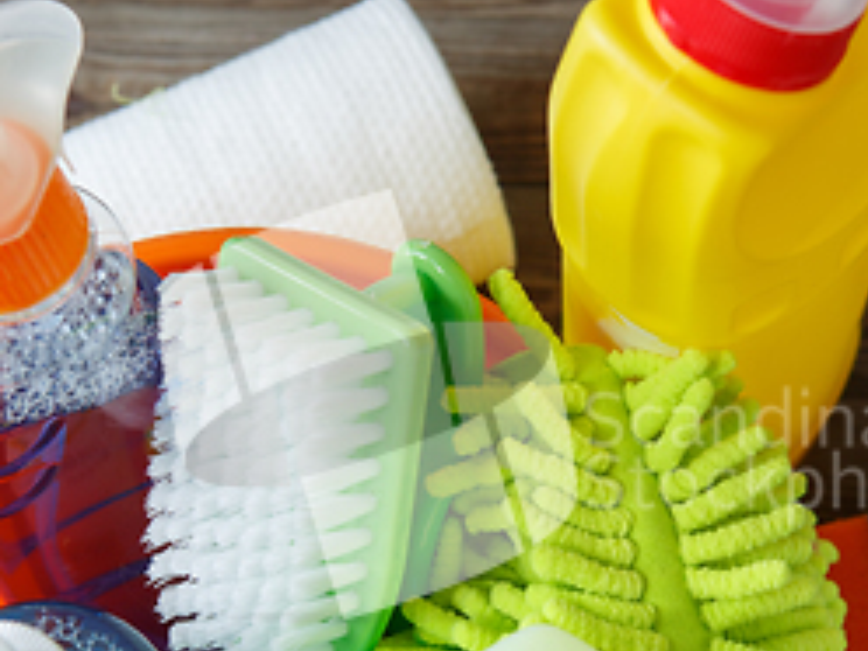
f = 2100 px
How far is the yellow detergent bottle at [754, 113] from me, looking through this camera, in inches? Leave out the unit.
19.8
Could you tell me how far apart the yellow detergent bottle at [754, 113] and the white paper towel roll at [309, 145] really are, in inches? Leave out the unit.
7.3
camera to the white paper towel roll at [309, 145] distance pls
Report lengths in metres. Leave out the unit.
0.639
